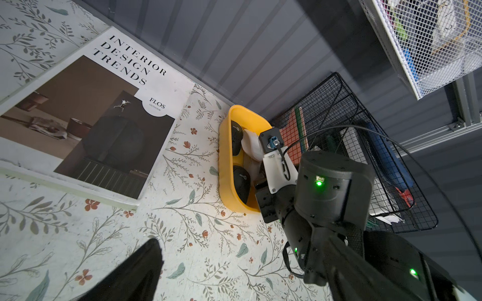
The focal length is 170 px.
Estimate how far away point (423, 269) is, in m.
0.146
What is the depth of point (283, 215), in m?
0.225
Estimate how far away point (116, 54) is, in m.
0.291
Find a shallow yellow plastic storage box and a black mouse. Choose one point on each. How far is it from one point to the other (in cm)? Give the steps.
Shallow yellow plastic storage box: at (248, 119), depth ≈ 46.3 cm
Black mouse: at (236, 131), depth ≈ 42.2 cm
Offset across the image ≈ 4.6 cm
Depth offset = 46.3 − 42.2 = 4.1 cm
Distance = √(offset across the image² + depth offset²) = √(4.6² + 4.1²) = 6.2 cm
